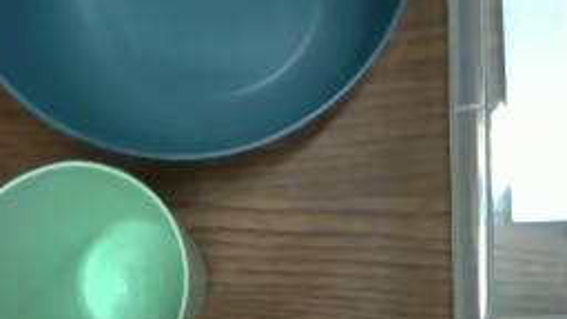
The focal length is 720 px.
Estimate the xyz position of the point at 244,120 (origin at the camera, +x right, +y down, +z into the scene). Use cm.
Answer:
(-1.5, -1.6, 31.6)

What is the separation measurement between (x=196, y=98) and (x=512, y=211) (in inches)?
5.75

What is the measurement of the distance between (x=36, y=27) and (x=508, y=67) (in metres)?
0.195

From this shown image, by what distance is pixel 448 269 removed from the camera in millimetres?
305

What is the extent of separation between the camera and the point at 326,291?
309 mm

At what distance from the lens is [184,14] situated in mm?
333

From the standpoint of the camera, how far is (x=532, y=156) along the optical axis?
1.002 ft

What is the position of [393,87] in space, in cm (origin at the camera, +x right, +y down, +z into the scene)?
(4.9, -3.1, 32.0)

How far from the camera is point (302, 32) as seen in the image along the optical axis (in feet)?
1.073

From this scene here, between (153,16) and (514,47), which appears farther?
(153,16)

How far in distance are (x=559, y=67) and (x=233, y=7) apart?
0.145 metres

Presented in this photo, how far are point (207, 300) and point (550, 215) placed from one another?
0.154m

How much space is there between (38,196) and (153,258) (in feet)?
0.238

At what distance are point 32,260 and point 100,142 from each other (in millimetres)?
55

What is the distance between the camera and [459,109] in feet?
1.004

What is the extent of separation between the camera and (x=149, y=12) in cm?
33.4

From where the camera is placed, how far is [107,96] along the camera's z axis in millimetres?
316

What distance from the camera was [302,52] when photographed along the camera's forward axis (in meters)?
0.325

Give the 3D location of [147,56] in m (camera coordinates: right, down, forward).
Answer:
(-0.058, -0.043, 0.331)
